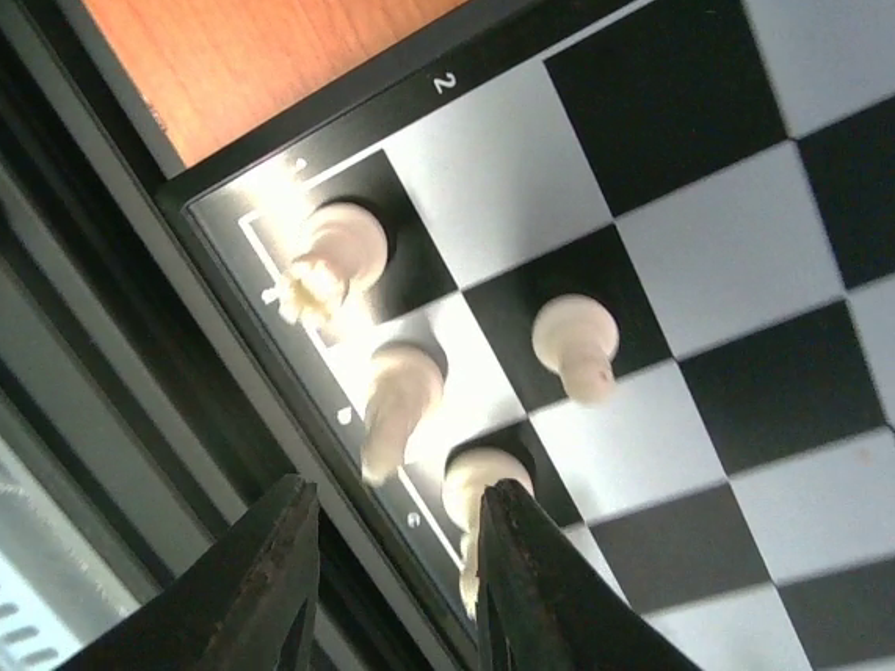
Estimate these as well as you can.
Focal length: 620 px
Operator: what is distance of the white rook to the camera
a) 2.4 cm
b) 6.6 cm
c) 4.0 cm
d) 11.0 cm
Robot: d) 11.0 cm
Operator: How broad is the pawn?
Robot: 1.5 cm
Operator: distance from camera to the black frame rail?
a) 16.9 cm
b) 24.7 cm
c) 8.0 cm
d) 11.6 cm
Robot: a) 16.9 cm
